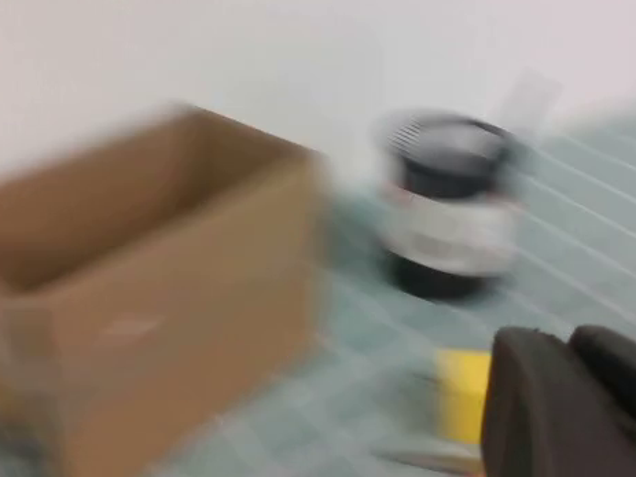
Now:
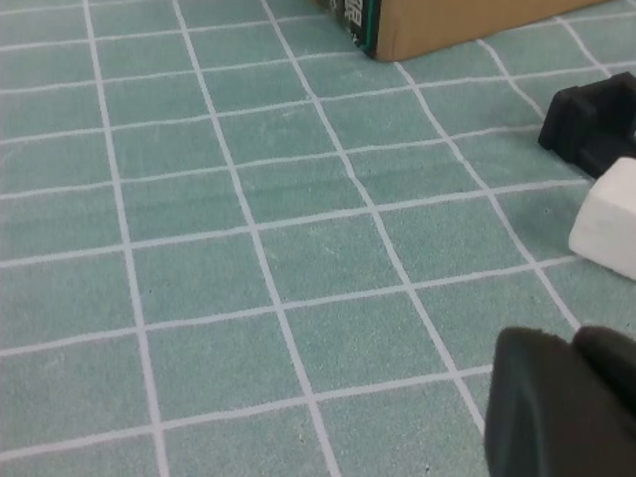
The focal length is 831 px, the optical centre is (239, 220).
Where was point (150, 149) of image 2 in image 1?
out of view
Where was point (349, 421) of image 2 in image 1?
out of view
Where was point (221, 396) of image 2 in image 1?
out of view
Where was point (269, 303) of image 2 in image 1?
out of view
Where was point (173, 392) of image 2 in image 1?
out of view
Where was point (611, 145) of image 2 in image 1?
out of view
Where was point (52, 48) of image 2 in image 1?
out of view
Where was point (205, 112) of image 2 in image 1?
out of view
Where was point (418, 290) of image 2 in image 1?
out of view
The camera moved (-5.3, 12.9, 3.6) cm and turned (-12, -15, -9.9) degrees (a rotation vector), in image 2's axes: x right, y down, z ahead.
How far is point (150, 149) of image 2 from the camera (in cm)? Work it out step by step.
Match in image 1: out of view, so can't triangulate
Estimated depth ≈ 35.8 cm
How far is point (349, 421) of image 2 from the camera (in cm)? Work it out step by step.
Match in image 1: out of view, so can't triangulate
Estimated depth ≈ 25.6 cm
